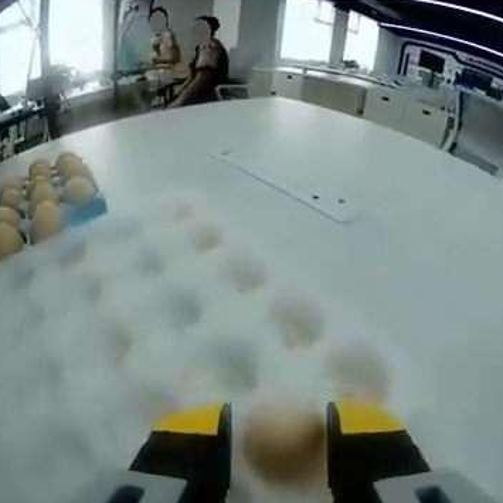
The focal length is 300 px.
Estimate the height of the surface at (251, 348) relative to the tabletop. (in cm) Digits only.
2.8

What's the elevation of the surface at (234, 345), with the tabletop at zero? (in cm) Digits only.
2.8

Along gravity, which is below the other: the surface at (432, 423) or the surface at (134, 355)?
surface at (432, 423)

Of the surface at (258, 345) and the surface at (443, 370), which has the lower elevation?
surface at (443, 370)

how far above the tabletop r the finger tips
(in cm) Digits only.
4.7

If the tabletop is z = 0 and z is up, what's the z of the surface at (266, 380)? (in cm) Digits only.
2.8

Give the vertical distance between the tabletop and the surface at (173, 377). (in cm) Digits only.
2.8

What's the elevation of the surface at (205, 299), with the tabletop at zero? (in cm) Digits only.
2.8

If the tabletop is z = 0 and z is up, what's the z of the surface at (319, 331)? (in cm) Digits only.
2.8

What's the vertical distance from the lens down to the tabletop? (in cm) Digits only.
17.1

